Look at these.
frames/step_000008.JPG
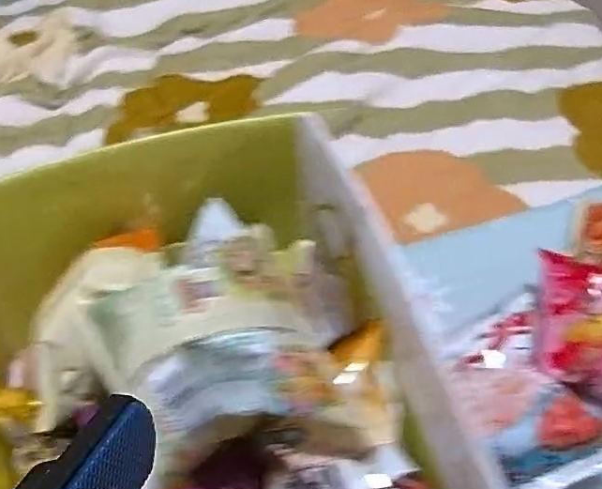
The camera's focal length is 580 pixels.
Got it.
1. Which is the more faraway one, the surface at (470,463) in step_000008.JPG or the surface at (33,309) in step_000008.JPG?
Farther: the surface at (33,309) in step_000008.JPG
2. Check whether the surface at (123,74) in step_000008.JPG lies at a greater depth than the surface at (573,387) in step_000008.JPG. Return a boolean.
True
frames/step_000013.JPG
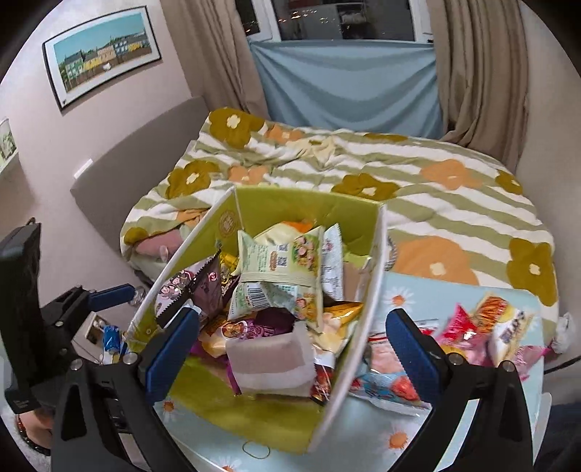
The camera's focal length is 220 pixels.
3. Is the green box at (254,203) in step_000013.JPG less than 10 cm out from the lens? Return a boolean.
False
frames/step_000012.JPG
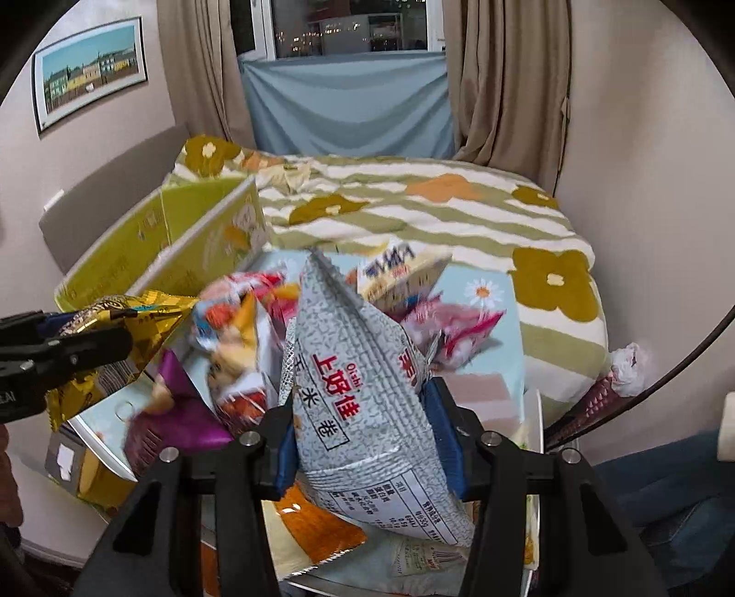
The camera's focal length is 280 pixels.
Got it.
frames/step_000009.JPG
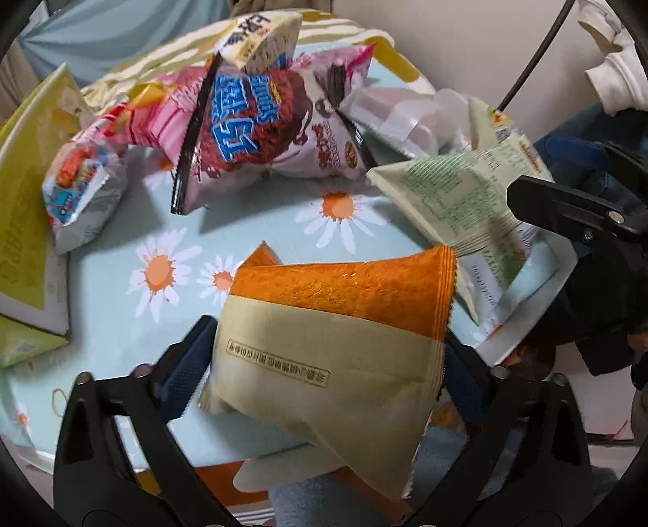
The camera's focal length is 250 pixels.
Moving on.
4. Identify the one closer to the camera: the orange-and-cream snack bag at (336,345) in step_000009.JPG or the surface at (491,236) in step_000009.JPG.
The orange-and-cream snack bag at (336,345) in step_000009.JPG, I think.
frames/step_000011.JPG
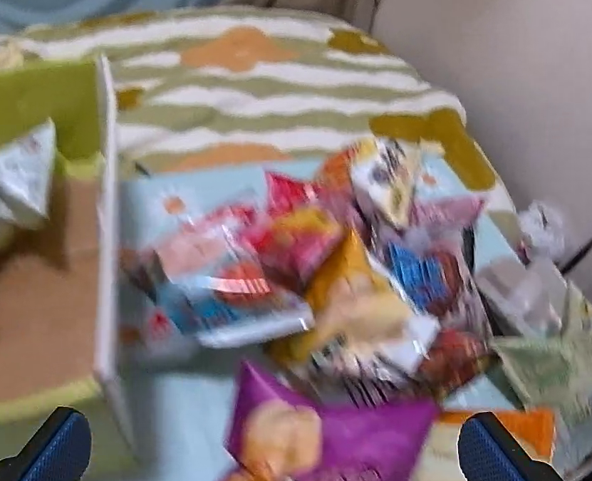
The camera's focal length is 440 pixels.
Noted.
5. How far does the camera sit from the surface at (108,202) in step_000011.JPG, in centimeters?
The surface at (108,202) in step_000011.JPG sits about 22.4 cm away.
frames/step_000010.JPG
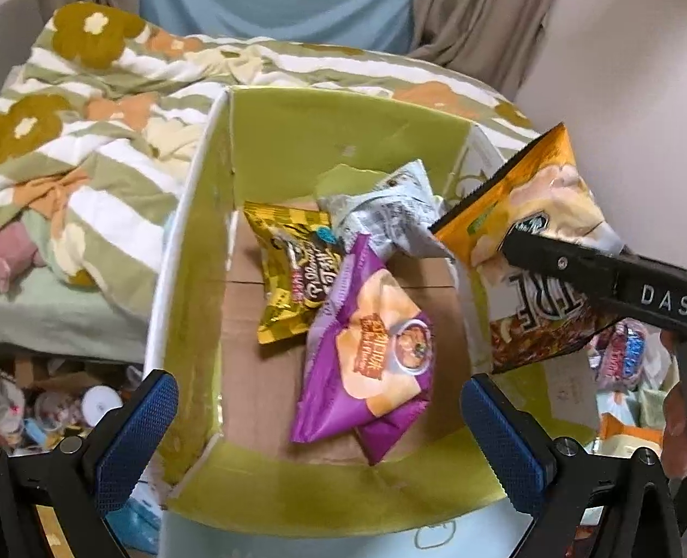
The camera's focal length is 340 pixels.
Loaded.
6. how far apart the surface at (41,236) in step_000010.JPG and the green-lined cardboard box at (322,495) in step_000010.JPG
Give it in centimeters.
Estimated: 64.0 cm.
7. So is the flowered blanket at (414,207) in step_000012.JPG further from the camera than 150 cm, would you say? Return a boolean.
False
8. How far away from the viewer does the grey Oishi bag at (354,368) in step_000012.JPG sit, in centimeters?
7.6 cm, roughly.
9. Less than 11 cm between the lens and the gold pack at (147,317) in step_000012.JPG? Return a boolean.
False
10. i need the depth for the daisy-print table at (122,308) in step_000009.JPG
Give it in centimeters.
The daisy-print table at (122,308) in step_000009.JPG sits about 13.1 cm away.
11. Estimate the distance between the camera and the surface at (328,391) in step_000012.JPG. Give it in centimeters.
7.7 cm from the camera.
